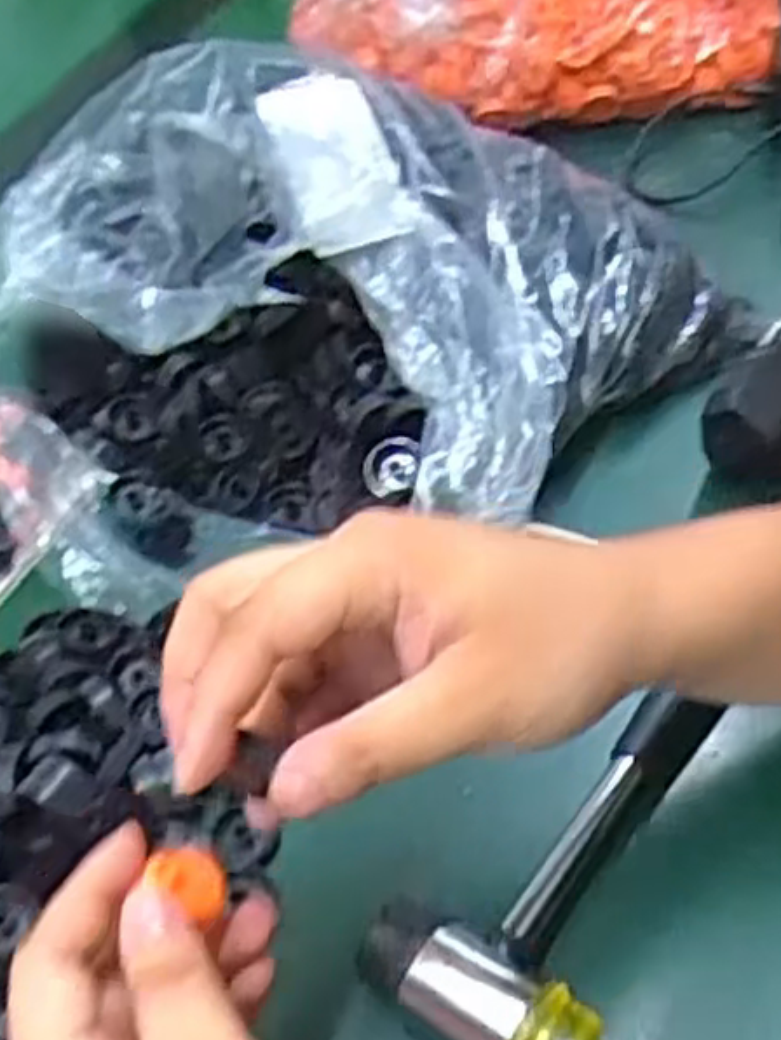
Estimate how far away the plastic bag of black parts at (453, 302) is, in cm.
52.3
